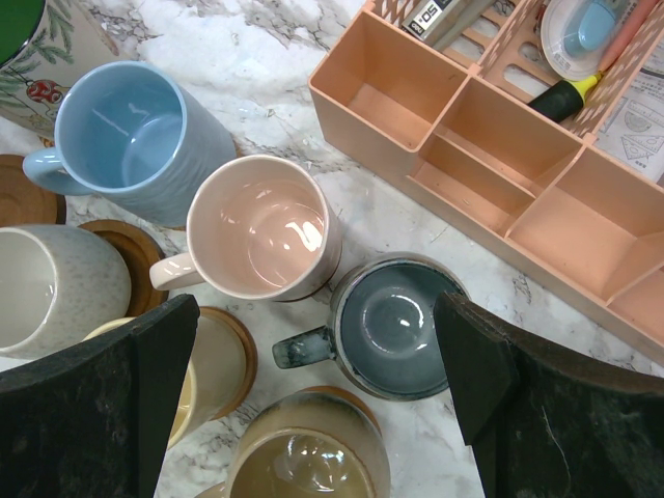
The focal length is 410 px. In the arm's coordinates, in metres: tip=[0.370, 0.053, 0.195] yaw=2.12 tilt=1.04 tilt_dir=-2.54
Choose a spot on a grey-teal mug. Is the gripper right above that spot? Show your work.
Grey-teal mug: pixel (379, 331)
Going straight down, the gripper lands at: (333, 306)
Offset right in the picture ≈ 0.027 m
Offset up in the picture ≈ -0.015 m
Picture right, in the arm's axes = (cos(yaw), sin(yaw)) = (cos(2.12), sin(2.12)) = (-0.522, 0.853)
Picture up, in the arm's axes = (-sin(yaw), cos(yaw)) = (-0.853, -0.522)
Move = offset right × picture right + offset up × picture up = 0.027 × (-0.522, 0.853) + (-0.015) × (-0.853, -0.522) = (-0.001, 0.031) m
New position = tip + move = (0.370, 0.053) + (-0.001, 0.031) = (0.369, 0.084) m
Length of the move = √((-0.001)² + 0.031²) = 0.031 m
Lined up (within 0.02 m)? 0.031 ≥ 0.02, so no
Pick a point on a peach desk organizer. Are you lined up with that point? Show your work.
Peach desk organizer: pixel (605, 239)
Going straight down, the gripper lands at: (333, 306)
Offset right in the picture ≈ 0.192 m
Offset up in the picture ≈ 0.047 m
Picture right, in the arm's axes = (cos(yaw), sin(yaw)) = (cos(2.12), sin(2.12)) = (-0.522, 0.853)
Picture up, in the arm's axes = (-sin(yaw), cos(yaw)) = (-0.853, -0.522)
Move = offset right × picture right + offset up × picture up = 0.192 × (-0.522, 0.853) + 0.047 × (-0.853, -0.522) = (-0.140, 0.139) m
New position = tip + move = (0.370, 0.053) + (-0.140, 0.139) = (0.230, 0.192) m
Length of the move = √((-0.140)² + 0.139²) = 0.197 m
Lined up (within 0.02 m)? 0.197 ≥ 0.02, so no
